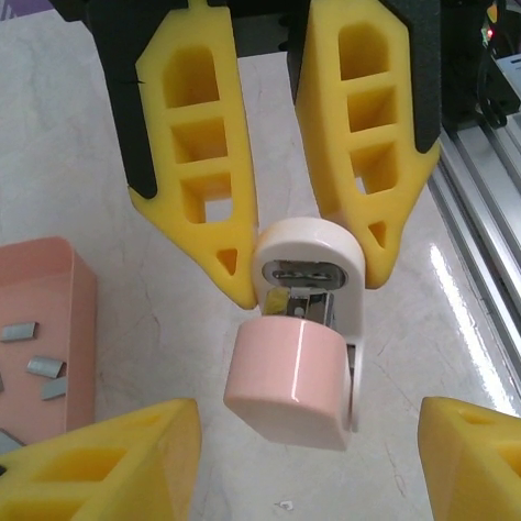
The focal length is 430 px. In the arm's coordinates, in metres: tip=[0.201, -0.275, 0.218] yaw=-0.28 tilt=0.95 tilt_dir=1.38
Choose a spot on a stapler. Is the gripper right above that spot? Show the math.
Stapler: at (290, 378)
Spot straight below the gripper: (309, 421)
Gap right in the image ≈ -0.002 m
Gap up in the image ≈ 0.006 m
Image right, in the arm's axes = (cos(yaw), sin(yaw)) = (cos(-0.28), sin(-0.28)) = (0.961, -0.276)
Image up, in the arm's axes = (-sin(yaw), cos(yaw)) = (0.276, 0.961)
Move = gap right · image right + gap up · image up = -0.002 · (0.961, -0.276) + 0.006 · (0.276, 0.961) = (0.000, 0.006) m
New position = tip + move = (0.201, -0.275) + (0.000, 0.006) = (0.201, -0.269) m
Length of the move = √(0.000² + 0.006²) = 0.006 m
Lined up (within 0.02 m)? 0.006 < 0.02, so yes
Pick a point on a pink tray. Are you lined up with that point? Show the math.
Pink tray: at (81, 335)
Spot straight below the gripper: (309, 421)
Gap right in the image ≈ -0.181 m
Gap up in the image ≈ 0.082 m
Image right, in the arm's axes = (cos(yaw), sin(yaw)) = (cos(-0.28), sin(-0.28)) = (0.961, -0.276)
Image up, in the arm's axes = (-sin(yaw), cos(yaw)) = (0.276, 0.961)
Move = gap right · image right + gap up · image up = -0.181 · (0.961, -0.276) + 0.082 · (0.276, 0.961) = (-0.151, 0.129) m
New position = tip + move = (0.201, -0.275) + (-0.151, 0.129) = (0.050, -0.146) m
Length of the move = √((-0.151)² + 0.129²) = 0.199 m
Lined up (within 0.02 m)? 0.199 ≥ 0.02, so no
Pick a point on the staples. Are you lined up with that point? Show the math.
Staples: at (44, 366)
Spot straight below the gripper: (309, 421)
Gap right in the image ≈ -0.217 m
Gap up in the image ≈ 0.066 m
Image right, in the arm's axes = (cos(yaw), sin(yaw)) = (cos(-0.28), sin(-0.28)) = (0.961, -0.276)
Image up, in the arm's axes = (-sin(yaw), cos(yaw)) = (0.276, 0.961)
Move = gap right · image right + gap up · image up = -0.217 · (0.961, -0.276) + 0.066 · (0.276, 0.961) = (-0.190, 0.123) m
New position = tip + move = (0.201, -0.275) + (-0.190, 0.123) = (0.011, -0.152) m
Length of the move = √((-0.190)² + 0.123²) = 0.226 m
Lined up (within 0.02 m)? 0.226 ≥ 0.02, so no
